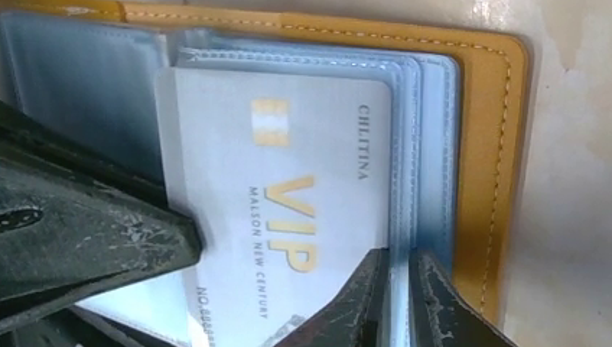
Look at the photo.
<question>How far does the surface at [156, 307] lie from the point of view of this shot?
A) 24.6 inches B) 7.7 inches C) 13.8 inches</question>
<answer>B)</answer>
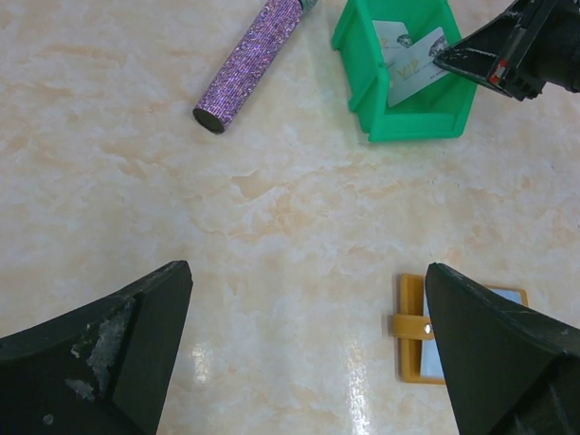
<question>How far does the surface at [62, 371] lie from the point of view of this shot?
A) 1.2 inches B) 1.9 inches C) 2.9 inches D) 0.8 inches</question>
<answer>C)</answer>
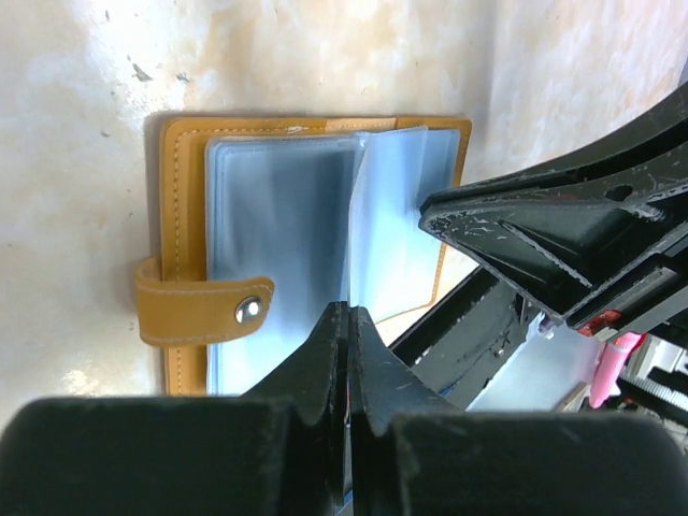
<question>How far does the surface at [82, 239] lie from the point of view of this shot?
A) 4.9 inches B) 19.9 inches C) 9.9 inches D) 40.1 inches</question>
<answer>A)</answer>
